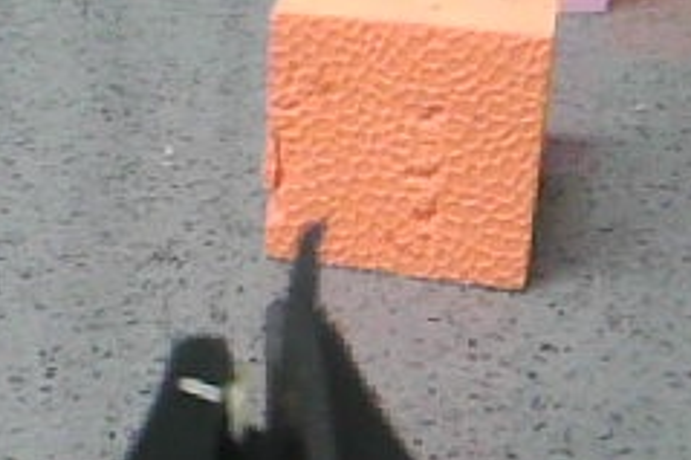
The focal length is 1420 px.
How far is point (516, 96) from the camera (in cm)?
29.4
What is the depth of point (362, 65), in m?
0.30
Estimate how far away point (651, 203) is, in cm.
34.8
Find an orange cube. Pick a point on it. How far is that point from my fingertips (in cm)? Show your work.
Where the fingertips would meet: pixel (270, 441), depth ≈ 11.7 cm
Orange cube: pixel (411, 41), depth ≈ 29.5 cm
Forward = object depth - fingertip depth = 29.5 - 11.7 = 17.8 cm
Right of the fingertips ≈ 3.4 cm
Down from the fingertips ≈ -3.4 cm
Straight-line distance = √(forward² + right² + down²) = √(17.8² + 3.4² + (-3.4)²) = 18.4 cm
